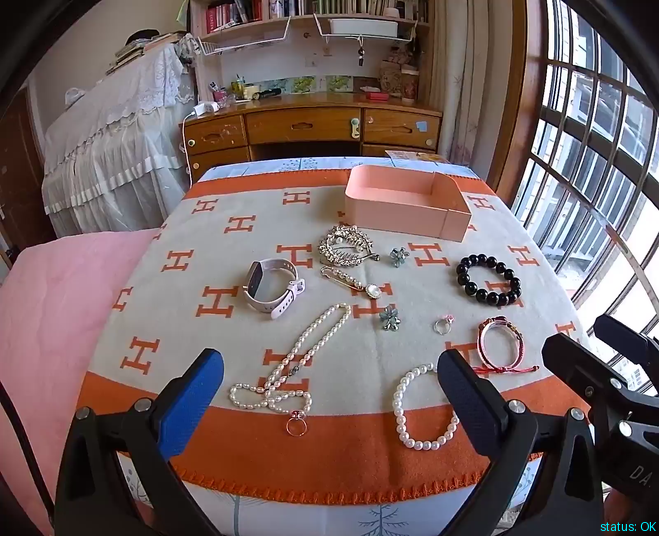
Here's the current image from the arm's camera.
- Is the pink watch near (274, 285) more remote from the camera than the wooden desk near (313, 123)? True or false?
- False
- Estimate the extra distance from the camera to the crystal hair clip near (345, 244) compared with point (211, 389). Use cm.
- Approximately 23.4 cm.
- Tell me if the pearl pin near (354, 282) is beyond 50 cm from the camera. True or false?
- False
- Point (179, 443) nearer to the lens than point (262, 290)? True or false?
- True
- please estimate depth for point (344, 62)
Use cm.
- Depth: 104.3 cm.
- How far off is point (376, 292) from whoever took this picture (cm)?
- Point (376, 292) sits about 26.6 cm away.
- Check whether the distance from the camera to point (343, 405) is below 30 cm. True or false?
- True
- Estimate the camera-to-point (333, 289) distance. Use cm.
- 27.5 cm, roughly.
